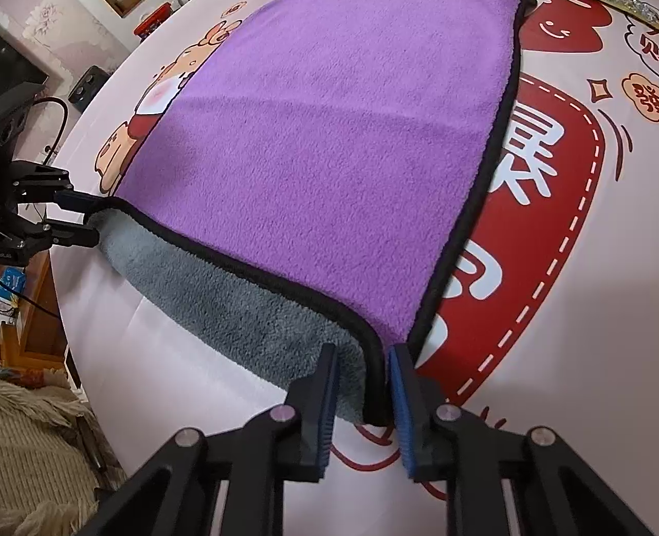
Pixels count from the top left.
Judging from the image, how far is the black hem at (493, 145) from point (96, 233)? Measure in inches. A rough figure will do. Don't use digits. Eleven inches
What is the distance between the camera and the black hem at (493, 145)? Measure in inches. A rough figure will do. Don't use digits. Five inches
Now find how far point (553, 360) is from point (289, 134). Measure in inches. A rough figure will do. Don't use digits. Seven inches
Less than 2.7 inches from the camera: is that where point (309, 350) is? No
So is point (245, 279) further from the camera than 10 inches, would you say? No
Which one's nearer, point (364, 237) or point (211, 133)? Point (364, 237)
Which has the larger distance to the camera, point (96, 233) or point (553, 360)? Point (96, 233)
